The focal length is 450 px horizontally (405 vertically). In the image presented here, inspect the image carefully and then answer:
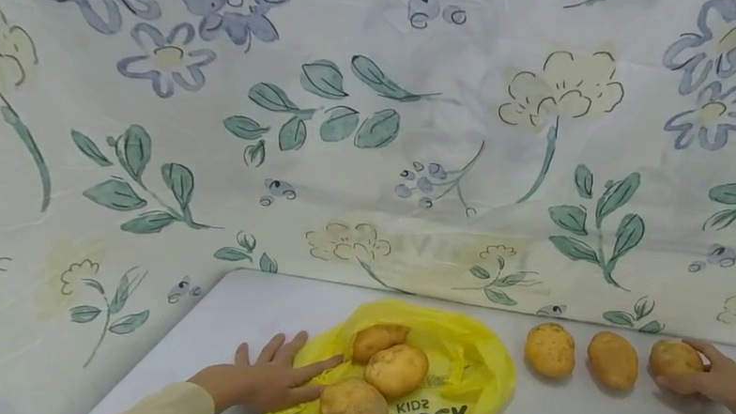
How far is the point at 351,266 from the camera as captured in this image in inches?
28.72

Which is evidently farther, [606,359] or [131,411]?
[606,359]

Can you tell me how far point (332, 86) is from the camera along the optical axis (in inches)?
22.44

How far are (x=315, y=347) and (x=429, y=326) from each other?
162mm

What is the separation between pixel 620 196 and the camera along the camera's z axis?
0.524 meters

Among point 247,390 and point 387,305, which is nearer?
point 247,390

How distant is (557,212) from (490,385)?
250mm

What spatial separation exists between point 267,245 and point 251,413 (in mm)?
293

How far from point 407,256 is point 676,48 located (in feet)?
1.458

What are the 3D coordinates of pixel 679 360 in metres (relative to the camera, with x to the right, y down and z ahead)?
(0.409, 0.226, 0.523)

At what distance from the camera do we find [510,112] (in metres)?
0.511

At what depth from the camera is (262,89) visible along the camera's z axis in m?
0.593

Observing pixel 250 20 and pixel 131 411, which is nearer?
pixel 131 411

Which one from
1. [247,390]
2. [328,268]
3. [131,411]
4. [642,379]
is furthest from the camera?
[328,268]

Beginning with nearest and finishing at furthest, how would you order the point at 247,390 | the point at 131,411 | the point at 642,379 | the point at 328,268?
1. the point at 131,411
2. the point at 247,390
3. the point at 642,379
4. the point at 328,268

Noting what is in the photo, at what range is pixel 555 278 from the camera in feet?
2.018

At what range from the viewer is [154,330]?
69.5 centimetres

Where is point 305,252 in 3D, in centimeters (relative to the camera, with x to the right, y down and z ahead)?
(-9.4, 8.0, 73.9)

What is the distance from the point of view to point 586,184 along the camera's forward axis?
20.32 inches

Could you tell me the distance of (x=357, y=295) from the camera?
77.5 cm

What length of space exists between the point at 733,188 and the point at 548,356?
328mm

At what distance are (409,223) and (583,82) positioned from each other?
0.305 metres

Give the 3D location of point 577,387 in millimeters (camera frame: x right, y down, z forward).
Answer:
(281, 272, 558)
